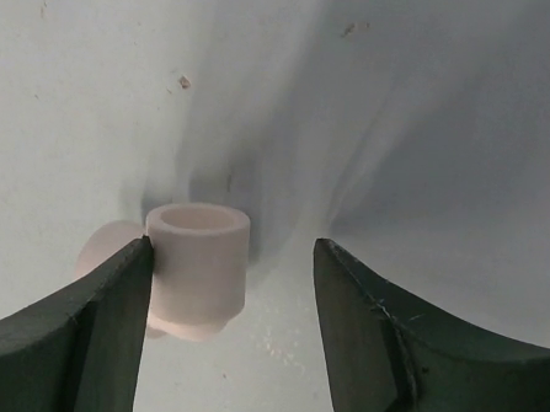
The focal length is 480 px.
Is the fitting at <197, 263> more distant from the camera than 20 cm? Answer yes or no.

no

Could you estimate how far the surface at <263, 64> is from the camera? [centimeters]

approx. 14.4 cm

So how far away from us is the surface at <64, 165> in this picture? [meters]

approx. 0.198 m

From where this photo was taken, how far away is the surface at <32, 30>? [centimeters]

approx. 17.6 cm

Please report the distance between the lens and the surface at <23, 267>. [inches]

approx. 9.6 in

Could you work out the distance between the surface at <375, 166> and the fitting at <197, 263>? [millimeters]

approx. 60 mm

